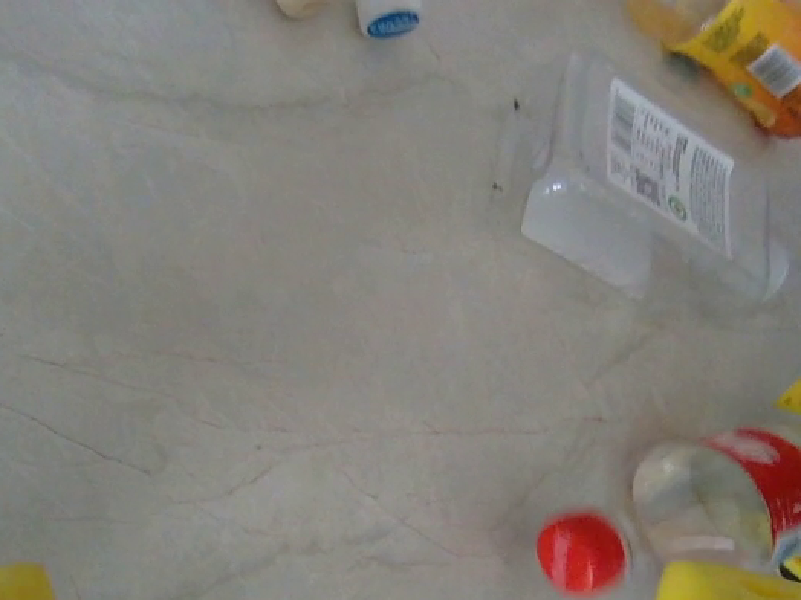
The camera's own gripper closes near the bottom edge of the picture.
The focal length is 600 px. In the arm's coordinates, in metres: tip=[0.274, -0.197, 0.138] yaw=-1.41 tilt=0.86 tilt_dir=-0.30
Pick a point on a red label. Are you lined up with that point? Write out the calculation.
Red label: at (786, 496)
Spot straight below the gripper: (180, 571)
Error right in the picture ~ 0.220 m
Error up in the picture ~ 0.025 m
Picture right, in the arm's axes = (cos(yaw), sin(yaw)) = (cos(-1.41), sin(-1.41)) = (0.160, -0.987)
Picture up, in the arm's axes = (-sin(yaw), cos(yaw)) = (0.987, 0.160)
Move = error right * picture right + error up * picture up = 0.220 * (0.160, -0.987) + 0.025 * (0.987, 0.160) = (0.060, -0.213) m
Goal = tip + move = (0.274, -0.197) + (0.060, -0.213) = (0.334, -0.410) m
Length of the move = sqrt(0.060**2 + (-0.213)**2) = 0.221 m
Lined up (within 0.02 m)? 0.221 >= 0.02, so no
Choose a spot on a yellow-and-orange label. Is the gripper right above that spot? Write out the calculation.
Yellow-and-orange label: at (771, 46)
Spot straight below the gripper: (180, 571)
Error right in the picture ~ 0.318 m
Error up in the picture ~ 0.300 m
Picture right, in the arm's axes = (cos(yaw), sin(yaw)) = (cos(-1.41), sin(-1.41)) = (0.160, -0.987)
Picture up, in the arm's axes = (-sin(yaw), cos(yaw)) = (0.987, 0.160)
Move = error right * picture right + error up * picture up = 0.318 * (0.160, -0.987) + 0.300 * (0.987, 0.160) = (0.347, -0.266) m
Goal = tip + move = (0.274, -0.197) + (0.347, -0.266) = (0.621, -0.463) m
Length of the move = sqrt(0.347**2 + (-0.266)**2) = 0.437 m
Lined up (within 0.02 m)? 0.437 >= 0.02, so no
